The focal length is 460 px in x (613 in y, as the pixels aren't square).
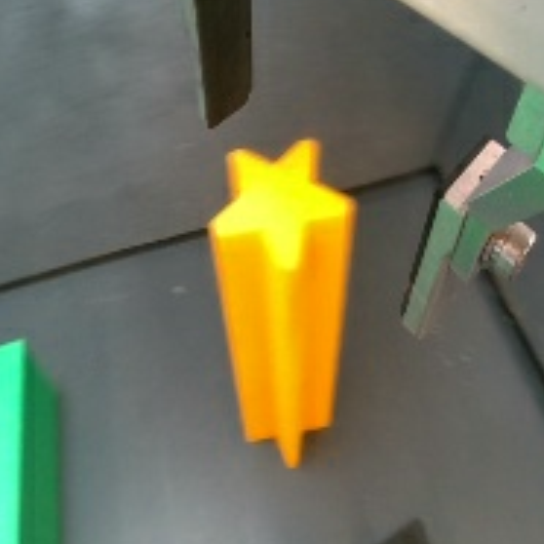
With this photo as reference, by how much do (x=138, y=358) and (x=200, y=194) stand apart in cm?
10.6

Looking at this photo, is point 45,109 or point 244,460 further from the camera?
point 45,109

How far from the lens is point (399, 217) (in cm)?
37.3

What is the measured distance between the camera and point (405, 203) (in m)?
0.380

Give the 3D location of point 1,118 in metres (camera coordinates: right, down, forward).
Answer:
(-0.194, -0.083, 0.333)

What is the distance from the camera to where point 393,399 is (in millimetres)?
300

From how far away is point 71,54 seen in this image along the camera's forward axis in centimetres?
33.5

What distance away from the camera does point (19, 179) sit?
34.0 centimetres

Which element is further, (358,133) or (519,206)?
(358,133)

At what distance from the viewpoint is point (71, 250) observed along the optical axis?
13.90 inches

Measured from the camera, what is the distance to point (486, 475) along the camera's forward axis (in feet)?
0.898

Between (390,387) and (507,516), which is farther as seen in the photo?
(390,387)

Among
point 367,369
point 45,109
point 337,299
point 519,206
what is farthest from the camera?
point 45,109

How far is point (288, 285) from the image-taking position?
0.556 ft

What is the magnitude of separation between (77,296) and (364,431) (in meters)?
0.224

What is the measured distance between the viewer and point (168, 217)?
0.361 metres

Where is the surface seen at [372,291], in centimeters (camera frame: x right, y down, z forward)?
(7.5, 1.1, 34.1)

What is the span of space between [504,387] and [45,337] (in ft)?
1.057

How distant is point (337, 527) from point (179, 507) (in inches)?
3.72

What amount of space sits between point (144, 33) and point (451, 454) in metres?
0.305

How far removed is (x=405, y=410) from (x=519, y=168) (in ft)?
0.739

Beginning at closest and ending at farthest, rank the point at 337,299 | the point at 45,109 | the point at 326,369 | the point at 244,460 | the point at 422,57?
the point at 337,299 < the point at 326,369 < the point at 244,460 < the point at 45,109 < the point at 422,57

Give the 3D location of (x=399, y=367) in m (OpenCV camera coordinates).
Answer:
(0.087, 0.049, 0.310)
